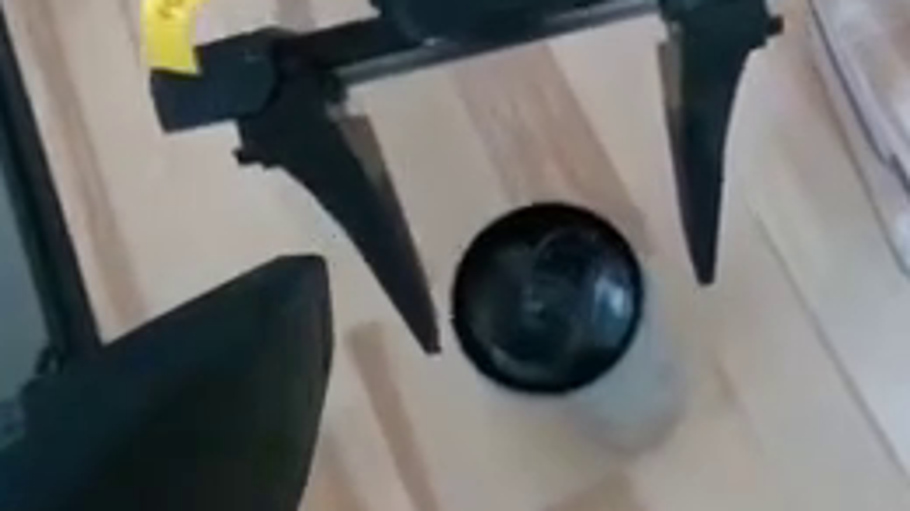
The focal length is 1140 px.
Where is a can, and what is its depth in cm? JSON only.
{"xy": [544, 302], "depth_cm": 31.6}
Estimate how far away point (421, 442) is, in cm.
46.0
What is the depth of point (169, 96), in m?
0.292
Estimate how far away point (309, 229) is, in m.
0.503
